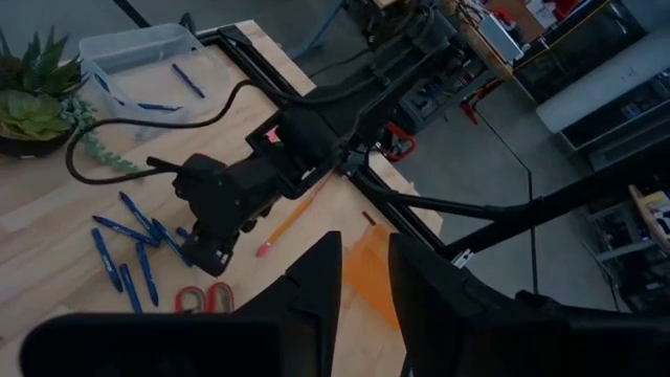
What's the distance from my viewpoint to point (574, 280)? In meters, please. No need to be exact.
Approximately 3.82 meters

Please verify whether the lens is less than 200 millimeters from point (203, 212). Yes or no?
No

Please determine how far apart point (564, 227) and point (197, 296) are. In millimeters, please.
Approximately 5242 millimeters

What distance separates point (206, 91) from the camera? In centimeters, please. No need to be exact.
Approximately 66 centimeters

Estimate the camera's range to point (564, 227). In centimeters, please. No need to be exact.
Approximately 455 centimeters

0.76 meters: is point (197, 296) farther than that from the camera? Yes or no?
No

